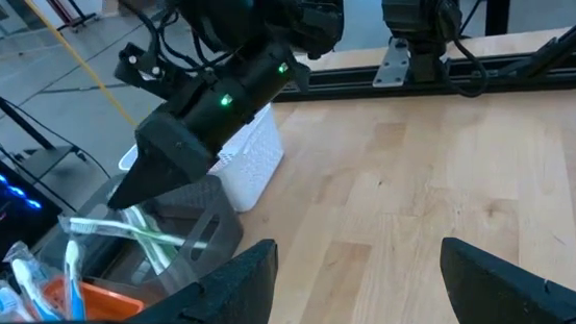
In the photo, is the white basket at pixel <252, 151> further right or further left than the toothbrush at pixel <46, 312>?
right
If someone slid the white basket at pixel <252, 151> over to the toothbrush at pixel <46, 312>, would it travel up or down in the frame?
down
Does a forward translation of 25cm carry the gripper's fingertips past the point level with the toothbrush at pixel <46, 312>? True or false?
true
